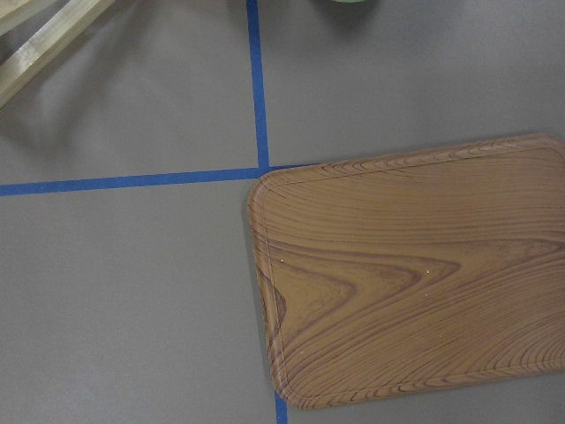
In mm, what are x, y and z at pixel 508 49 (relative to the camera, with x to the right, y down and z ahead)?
(212, -156, 385)

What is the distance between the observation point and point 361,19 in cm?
38.3

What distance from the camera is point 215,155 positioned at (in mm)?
379

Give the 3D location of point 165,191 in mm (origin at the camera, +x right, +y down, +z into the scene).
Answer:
(-108, -21, 378)

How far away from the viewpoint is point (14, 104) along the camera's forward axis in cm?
37.6

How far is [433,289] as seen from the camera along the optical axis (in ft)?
1.210

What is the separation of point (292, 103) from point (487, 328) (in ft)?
0.886

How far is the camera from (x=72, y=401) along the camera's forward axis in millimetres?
374

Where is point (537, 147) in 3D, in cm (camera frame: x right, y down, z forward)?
(23.2, -6.1, 37.4)

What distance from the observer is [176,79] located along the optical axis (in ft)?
1.246

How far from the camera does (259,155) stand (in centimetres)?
37.9

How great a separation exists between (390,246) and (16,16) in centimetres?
35.1

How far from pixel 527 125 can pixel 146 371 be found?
0.420m

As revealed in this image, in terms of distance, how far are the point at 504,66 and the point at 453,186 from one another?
127mm

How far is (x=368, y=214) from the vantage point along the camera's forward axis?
0.369 metres

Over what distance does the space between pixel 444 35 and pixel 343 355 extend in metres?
0.309

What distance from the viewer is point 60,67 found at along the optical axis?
1.240ft

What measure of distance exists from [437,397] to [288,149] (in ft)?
0.875
